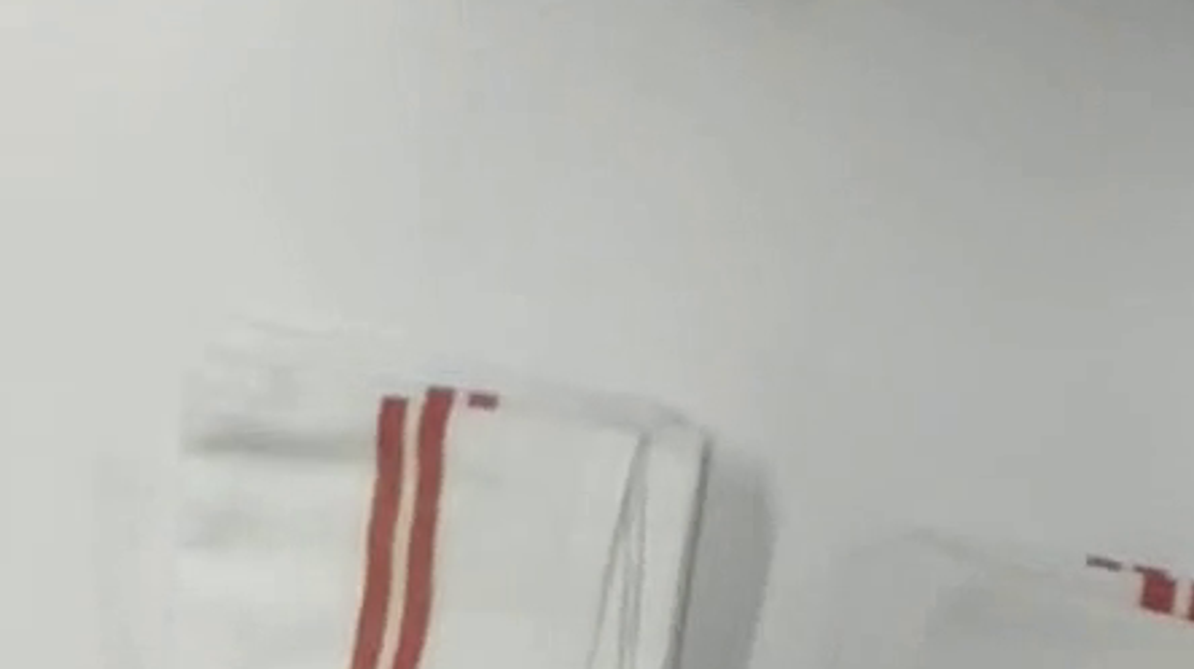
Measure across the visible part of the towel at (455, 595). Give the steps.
True size ≈ 18.2 cm
Edges: (175, 537), (675, 641)
Size in the image = √((675 - 175)² + (641 - 537)²) = 511 px
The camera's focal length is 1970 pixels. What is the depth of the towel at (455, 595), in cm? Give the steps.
Depth = focal length × true size / size in the image = 1970 × 18.2 / 511 = 70.2 cm
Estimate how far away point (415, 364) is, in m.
0.683
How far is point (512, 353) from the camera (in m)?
0.688
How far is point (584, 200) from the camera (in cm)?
67.5
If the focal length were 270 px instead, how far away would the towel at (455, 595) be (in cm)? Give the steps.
Depth = focal length × true size / size in the image = 270 × 18.2 / 511 = 9.6 cm
